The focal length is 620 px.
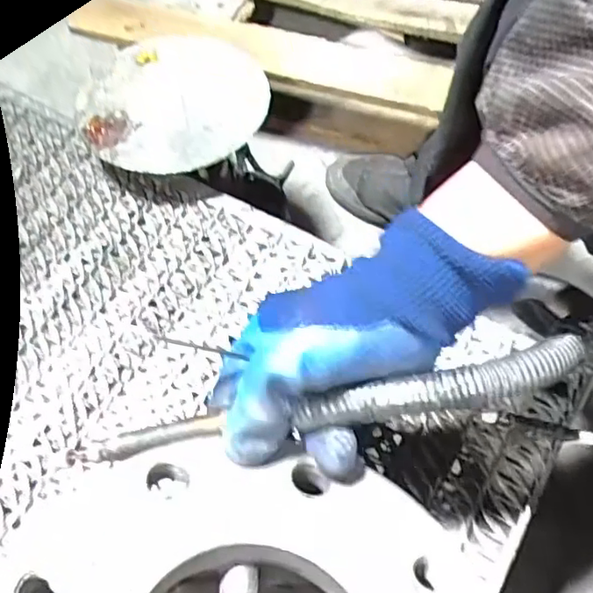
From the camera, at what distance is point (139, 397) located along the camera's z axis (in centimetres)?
45.1

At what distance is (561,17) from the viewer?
240 mm

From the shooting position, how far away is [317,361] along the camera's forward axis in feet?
0.892

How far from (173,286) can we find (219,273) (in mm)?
39

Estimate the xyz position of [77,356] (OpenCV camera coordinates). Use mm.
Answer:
(-166, 46, 469)

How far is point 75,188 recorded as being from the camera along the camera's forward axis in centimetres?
54.8

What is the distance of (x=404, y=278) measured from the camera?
27.0 cm

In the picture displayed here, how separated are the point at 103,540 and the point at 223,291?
20.4cm

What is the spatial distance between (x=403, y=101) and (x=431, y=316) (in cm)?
47.9

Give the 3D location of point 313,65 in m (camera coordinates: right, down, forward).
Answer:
(0.020, -0.264, 0.707)

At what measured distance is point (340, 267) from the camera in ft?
1.630

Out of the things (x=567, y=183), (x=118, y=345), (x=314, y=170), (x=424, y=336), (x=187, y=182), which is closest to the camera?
(x=567, y=183)

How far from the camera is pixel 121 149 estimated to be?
19.96 inches

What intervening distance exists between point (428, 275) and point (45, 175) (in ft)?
1.375

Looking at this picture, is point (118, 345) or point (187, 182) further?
point (187, 182)

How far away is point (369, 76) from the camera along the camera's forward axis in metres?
0.675

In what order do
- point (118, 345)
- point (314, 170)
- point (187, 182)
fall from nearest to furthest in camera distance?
point (118, 345) → point (187, 182) → point (314, 170)

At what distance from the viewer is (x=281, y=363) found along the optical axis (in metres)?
0.271

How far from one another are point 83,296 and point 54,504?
16.2cm

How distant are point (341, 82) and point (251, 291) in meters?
0.322

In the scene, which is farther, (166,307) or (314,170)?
(314,170)

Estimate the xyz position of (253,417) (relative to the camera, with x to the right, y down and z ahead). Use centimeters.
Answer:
(-2.0, 5.6, 28.5)
